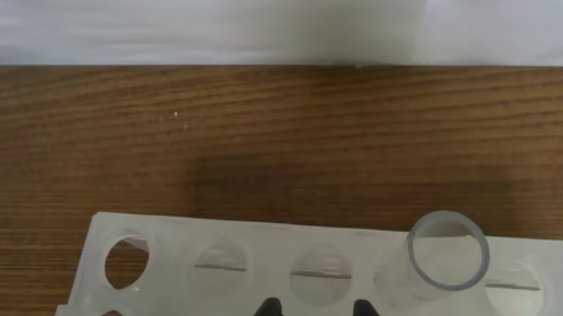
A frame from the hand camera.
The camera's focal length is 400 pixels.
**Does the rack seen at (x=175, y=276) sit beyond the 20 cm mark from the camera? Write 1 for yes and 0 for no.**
0

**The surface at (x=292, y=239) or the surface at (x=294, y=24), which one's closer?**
The surface at (x=292, y=239) sits closer.

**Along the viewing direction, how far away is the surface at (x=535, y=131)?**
Roughly 22.5 cm from the viewpoint.

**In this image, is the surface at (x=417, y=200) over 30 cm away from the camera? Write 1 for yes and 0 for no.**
0

